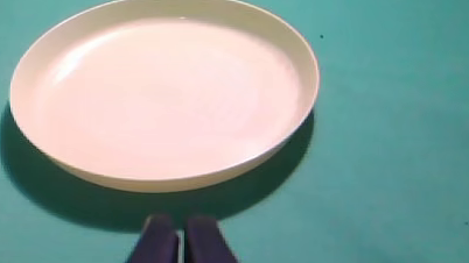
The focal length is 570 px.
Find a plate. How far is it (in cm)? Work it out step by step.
Pixel: (169, 92)
Opposite edges: (11, 92), (316, 92)
Size in pixels = 316 - 11 = 305 px
Actual size: about 18.0 cm
Distance = focal length * actual size / size in pixels = 570 * 18.0 / 305 = 33.6 cm
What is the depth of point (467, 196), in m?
0.288
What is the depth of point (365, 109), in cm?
34.2
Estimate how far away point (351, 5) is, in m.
0.434
